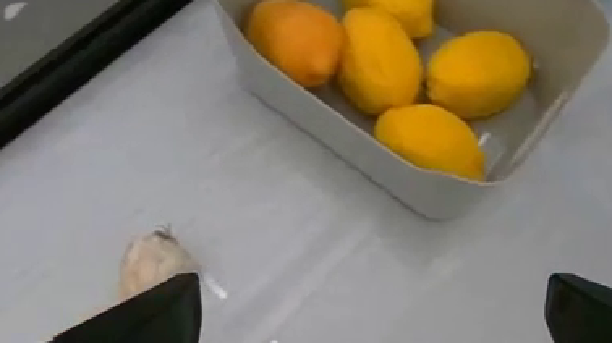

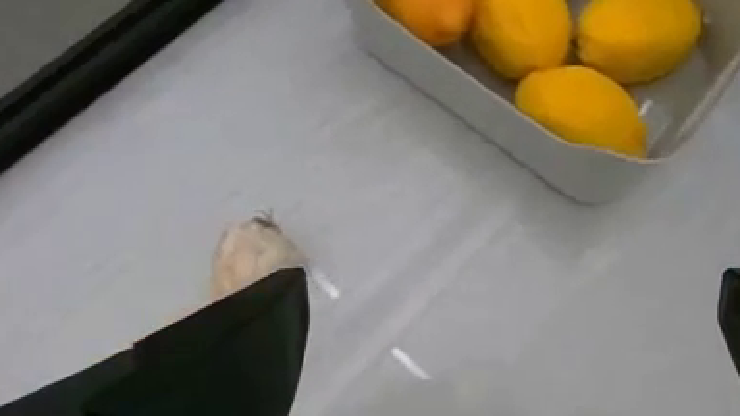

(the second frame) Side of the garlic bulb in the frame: left.
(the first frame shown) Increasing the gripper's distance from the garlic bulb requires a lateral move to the right.
